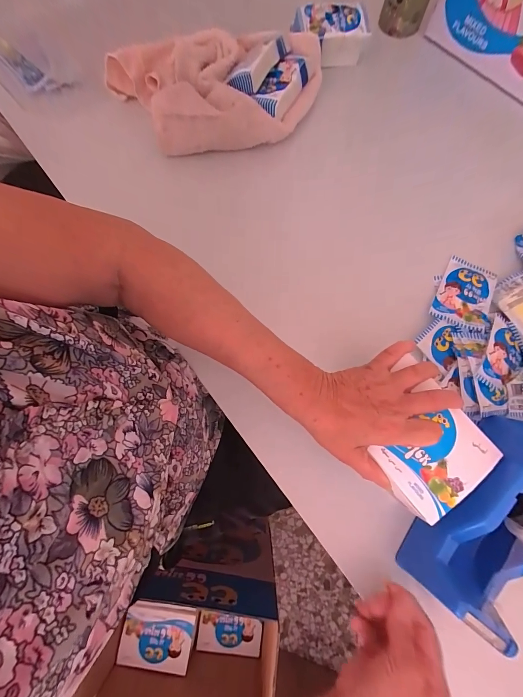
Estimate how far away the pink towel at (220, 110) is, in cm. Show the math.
Edges: (106, 86), (320, 66)
Real size: about 30.4 cm
Apparent size = sqrt((320 - 106)^2 + (86 - 66)^2) = 215 px
Focal length: about 300 px
Depth = focal length * real size / apparent size = 300 * 30.4 / 215 = 42.4 cm
